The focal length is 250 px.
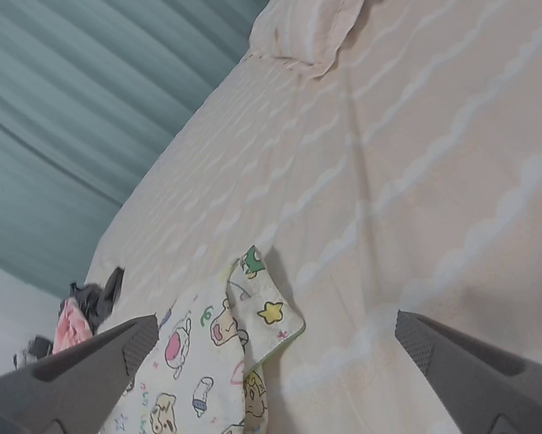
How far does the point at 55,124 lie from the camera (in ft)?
4.09

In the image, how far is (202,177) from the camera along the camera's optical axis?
1.772 ft

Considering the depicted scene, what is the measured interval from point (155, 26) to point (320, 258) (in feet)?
5.13

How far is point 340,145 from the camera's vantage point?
0.26 metres

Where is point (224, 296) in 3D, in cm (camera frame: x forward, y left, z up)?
(22.1, 4.1, -7.1)

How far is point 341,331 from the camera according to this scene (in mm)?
171

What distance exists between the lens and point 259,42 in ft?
2.29

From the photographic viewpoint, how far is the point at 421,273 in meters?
0.15

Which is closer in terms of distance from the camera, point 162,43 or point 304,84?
point 304,84

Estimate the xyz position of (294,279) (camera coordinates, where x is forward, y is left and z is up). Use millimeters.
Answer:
(226, -21, -56)

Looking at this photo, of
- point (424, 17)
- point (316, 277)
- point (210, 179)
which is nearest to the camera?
point (316, 277)

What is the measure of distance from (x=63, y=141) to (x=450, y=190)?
1942 millimetres

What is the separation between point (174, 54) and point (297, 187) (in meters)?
1.43

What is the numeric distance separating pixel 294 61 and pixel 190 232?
40.4 centimetres

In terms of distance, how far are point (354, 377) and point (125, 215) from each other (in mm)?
1271

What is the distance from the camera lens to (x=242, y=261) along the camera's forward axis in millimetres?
246

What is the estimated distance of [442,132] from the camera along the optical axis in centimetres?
17.9

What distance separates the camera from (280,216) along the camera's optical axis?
0.920 ft

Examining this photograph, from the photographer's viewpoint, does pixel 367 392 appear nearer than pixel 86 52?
Yes

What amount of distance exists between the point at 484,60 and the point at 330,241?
0.749 ft

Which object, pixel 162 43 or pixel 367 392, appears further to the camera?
pixel 162 43

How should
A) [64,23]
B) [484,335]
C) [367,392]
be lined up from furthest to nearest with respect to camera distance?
[64,23] → [367,392] → [484,335]

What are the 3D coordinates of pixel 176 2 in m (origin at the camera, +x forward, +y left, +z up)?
(1.065, 0.531, 1.167)
